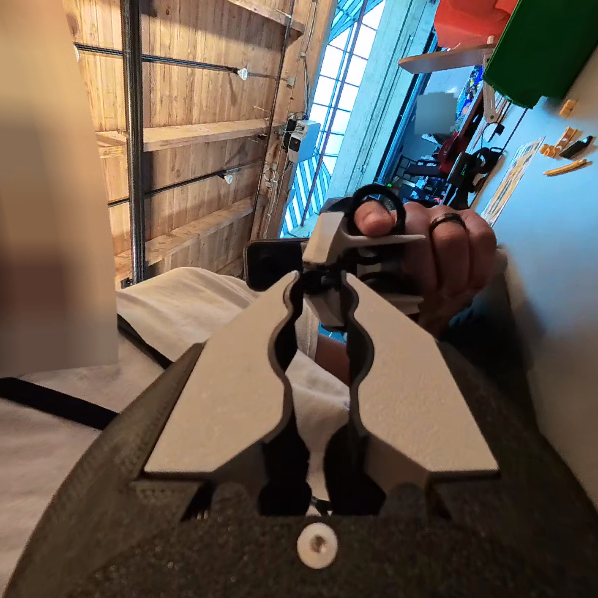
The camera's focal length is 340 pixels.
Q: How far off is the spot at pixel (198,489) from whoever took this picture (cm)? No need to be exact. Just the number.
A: 6
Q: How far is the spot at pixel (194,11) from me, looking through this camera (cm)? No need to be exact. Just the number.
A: 340
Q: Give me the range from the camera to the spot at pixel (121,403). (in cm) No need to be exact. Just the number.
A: 29
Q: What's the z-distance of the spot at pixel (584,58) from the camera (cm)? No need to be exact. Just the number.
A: 39
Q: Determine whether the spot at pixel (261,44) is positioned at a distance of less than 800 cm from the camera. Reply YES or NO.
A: YES
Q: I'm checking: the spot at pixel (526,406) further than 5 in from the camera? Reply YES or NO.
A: YES
